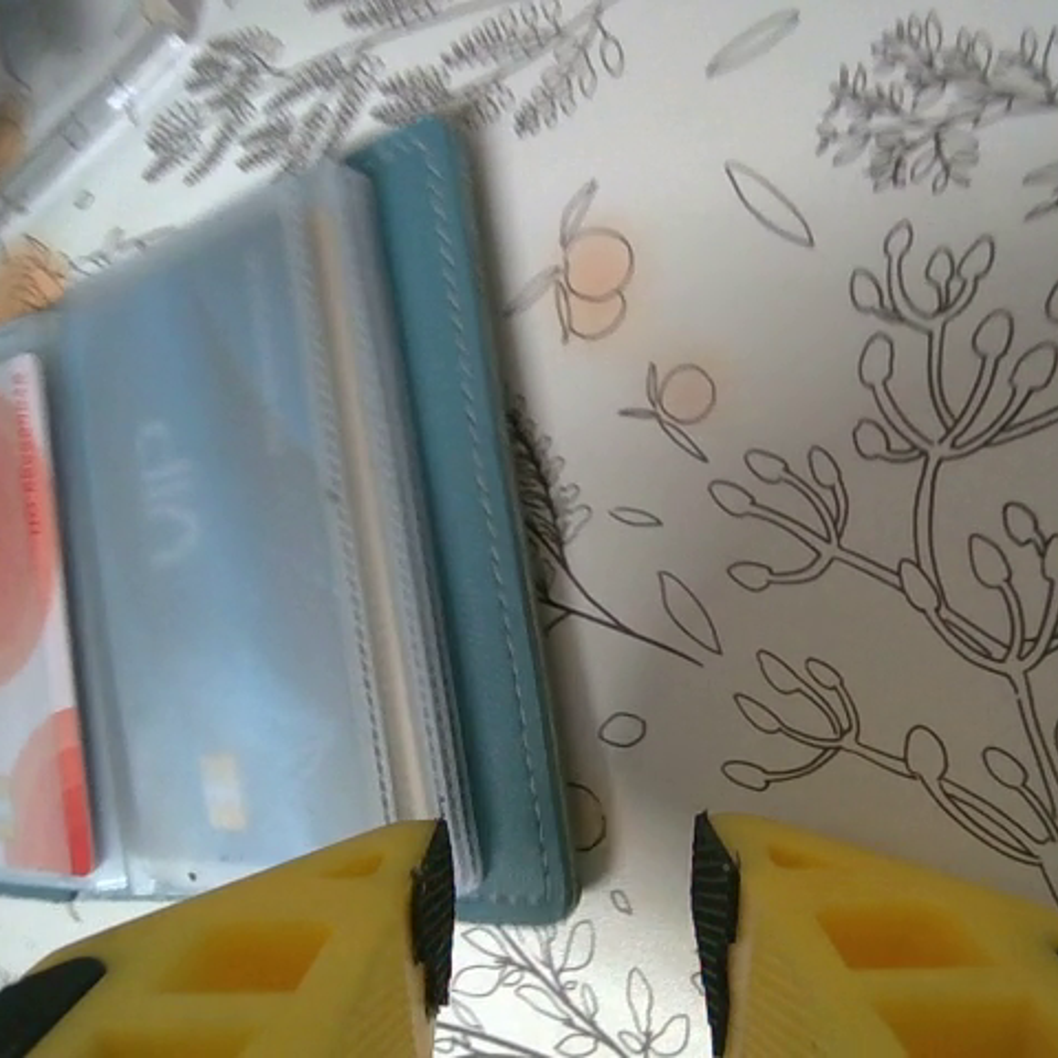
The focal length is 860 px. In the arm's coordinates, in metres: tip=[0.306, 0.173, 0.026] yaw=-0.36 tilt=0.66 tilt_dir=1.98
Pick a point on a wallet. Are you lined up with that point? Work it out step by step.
Wallet: at (208, 629)
Spot straight below the gripper: (630, 817)
Offset right in the picture ≈ -0.058 m
Offset up in the picture ≈ 0.023 m
Picture right, in the arm's axes = (cos(yaw), sin(yaw)) = (cos(-0.36), sin(-0.36)) = (0.936, -0.352)
Picture up, in the arm's axes = (-sin(yaw), cos(yaw)) = (0.352, 0.936)
Move = offset right × picture right + offset up × picture up = -0.058 × (0.936, -0.352) + 0.023 × (0.352, 0.936) = (-0.046, 0.042) m
New position = tip + move = (0.306, 0.173) + (-0.046, 0.042) = (0.260, 0.215) m
Distance to move = √((-0.046)² + 0.042²) = 0.062 m
Lined up (within 0.02 m)? 0.062 ≥ 0.02, so no
